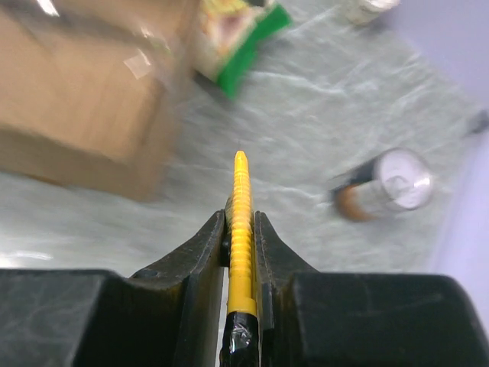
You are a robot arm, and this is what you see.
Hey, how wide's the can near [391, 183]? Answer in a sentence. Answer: For the can near [391, 183], the width is 6.8cm.
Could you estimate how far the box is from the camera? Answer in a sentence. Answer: From the look of it, the box is 17.8cm from the camera.
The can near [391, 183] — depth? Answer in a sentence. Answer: The z-distance from the camera to the can near [391, 183] is 33.1cm.
